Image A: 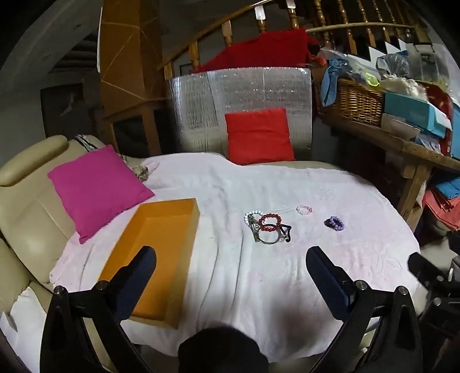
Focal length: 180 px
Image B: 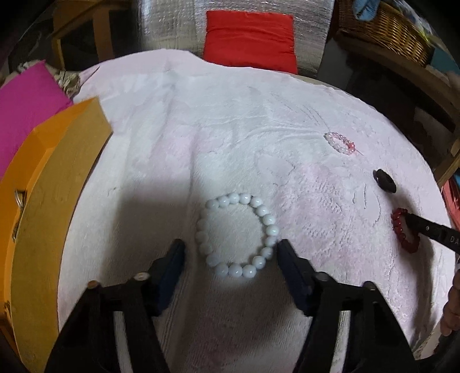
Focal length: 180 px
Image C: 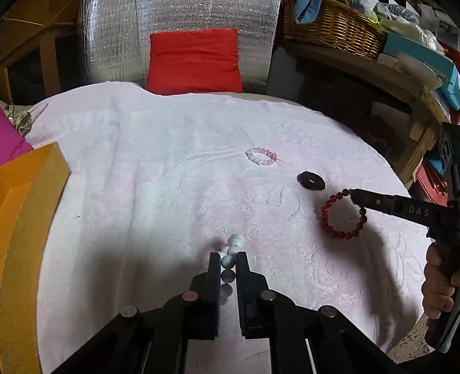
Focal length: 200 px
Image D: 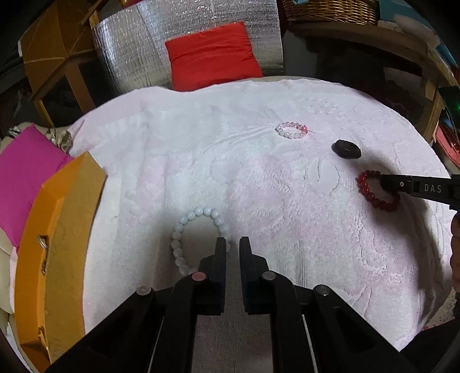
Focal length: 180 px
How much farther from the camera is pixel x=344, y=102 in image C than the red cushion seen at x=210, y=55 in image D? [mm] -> 219mm
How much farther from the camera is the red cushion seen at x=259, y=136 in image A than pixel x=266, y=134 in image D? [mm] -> 779mm
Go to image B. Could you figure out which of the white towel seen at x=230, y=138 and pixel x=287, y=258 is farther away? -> the white towel seen at x=230, y=138
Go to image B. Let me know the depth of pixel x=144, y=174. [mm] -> approximately 162mm
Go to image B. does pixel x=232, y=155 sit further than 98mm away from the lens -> yes
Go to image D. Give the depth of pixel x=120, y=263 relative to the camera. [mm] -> approximately 159mm
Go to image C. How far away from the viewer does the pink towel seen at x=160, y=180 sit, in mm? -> approximately 251mm
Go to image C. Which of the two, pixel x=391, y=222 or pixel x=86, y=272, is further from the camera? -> pixel x=391, y=222
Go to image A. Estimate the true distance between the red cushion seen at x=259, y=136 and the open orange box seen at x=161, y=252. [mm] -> approximately 869mm
